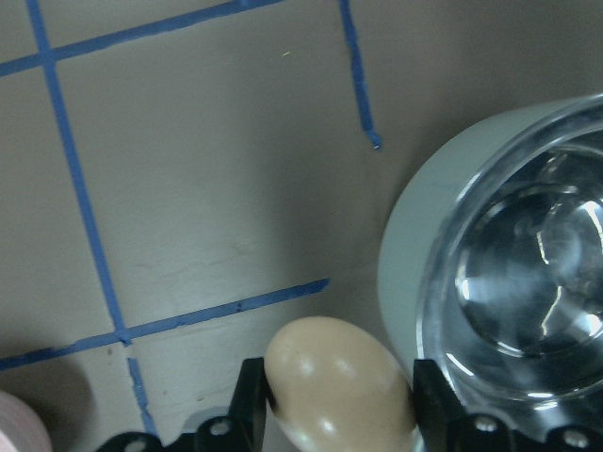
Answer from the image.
### am i right that the spot at pixel (283,351) is further from camera than the spot at pixel (369,90)
no

### Range to the spot at pixel (398,345)? Reply in plain English.
Maybe 300 mm.

### Looking at this photo, what's the depth of the spot at pixel (198,48)? Reply in plain English.
Close to 342 mm.

### In this image, is the spot at pixel (359,298) over 220 mm away from the camera?
yes

### Is the spot at pixel (104,162) less than 610 mm from the camera?
yes

### If you measured straight from the spot at pixel (369,90) to the spot at pixel (398,345) with a ruler, what would you get? Reply in plain English.
Estimated: 196 mm.

